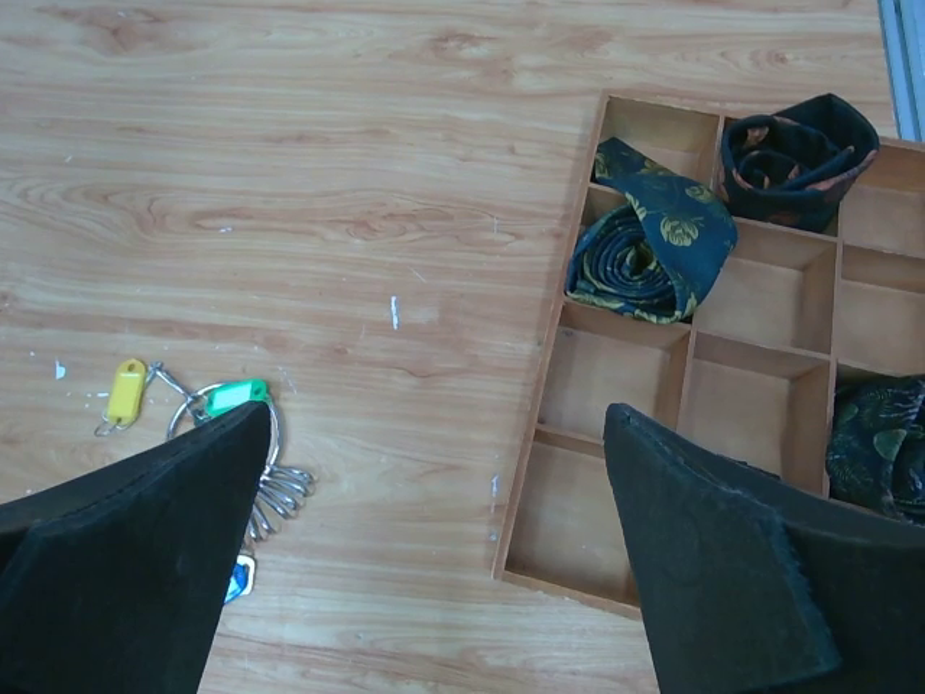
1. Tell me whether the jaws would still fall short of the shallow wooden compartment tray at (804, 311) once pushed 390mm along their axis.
nope
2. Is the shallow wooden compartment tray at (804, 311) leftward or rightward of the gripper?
right
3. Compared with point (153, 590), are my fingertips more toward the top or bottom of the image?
top
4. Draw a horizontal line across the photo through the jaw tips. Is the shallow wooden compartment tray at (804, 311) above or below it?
above
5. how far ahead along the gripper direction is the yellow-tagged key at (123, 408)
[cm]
approximately 14.0cm
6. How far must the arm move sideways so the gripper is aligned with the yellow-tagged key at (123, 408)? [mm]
left: 232mm
